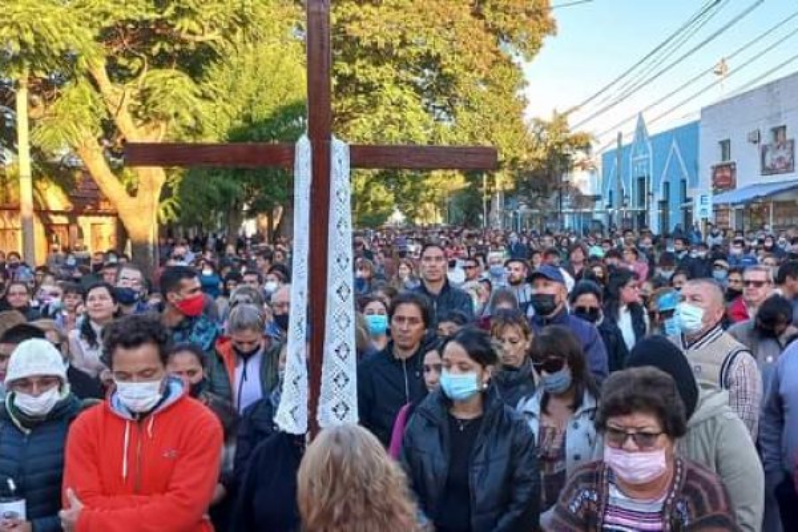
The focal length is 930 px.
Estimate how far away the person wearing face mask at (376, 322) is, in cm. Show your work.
Edges: (373, 295), (377, 350)
Physical size: about 39.0 cm
Apparent size = sqrt((377 - 373)^2 + (350 - 295)^2) = 55 px
Distance = focal length * physical size / apparent size = 930 * 39.0 / 55 = 659.5 cm
